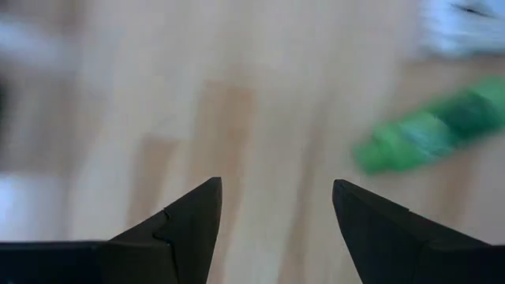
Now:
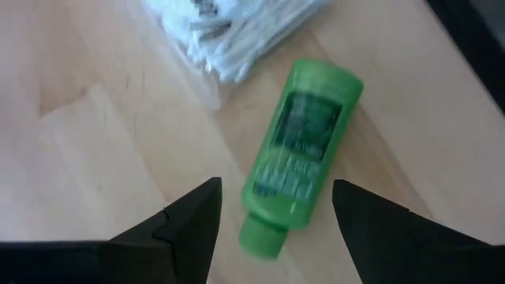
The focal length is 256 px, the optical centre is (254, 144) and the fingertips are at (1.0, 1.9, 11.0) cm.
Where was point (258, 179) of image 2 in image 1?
[406, 129]
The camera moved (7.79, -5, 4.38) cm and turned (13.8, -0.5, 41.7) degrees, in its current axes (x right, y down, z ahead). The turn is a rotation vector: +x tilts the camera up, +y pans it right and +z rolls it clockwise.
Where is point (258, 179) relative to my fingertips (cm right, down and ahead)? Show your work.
Same point in image 1: (406, 129)
Lens distortion: small
Without the rotation = (406, 129) rotated by (-13.8, 0.5, -41.7) degrees = (377, 90)
Disparity in x = 377 - 258 = 119 px
Pixels from centre = 377 - 254 = 123 px
Depth = (focal length * move right - pixels from centre * move ahead) / disparity = (256 * 7.79 - 123 * 4.38) / 119 = (1994.24 - 538.74) / 119 = 1455.5 / 119 = 12.2 cm
Right of the camera = (x - centre x) * depth / focal length = (258 - 254) * 12.2 / 256 = 0.2 cm
Down from the camera = (y - centre y) * depth / focal length = (179 - 144) * 12.2 / 256 = 1.7 cm
Offset = (right, down, depth) - fingertips = (0.2, 1.7, 12.2) - (1.0, 1.9, 11.0) = (-0.8, -0.2, 1.2) cm
Between the fingers? maybe
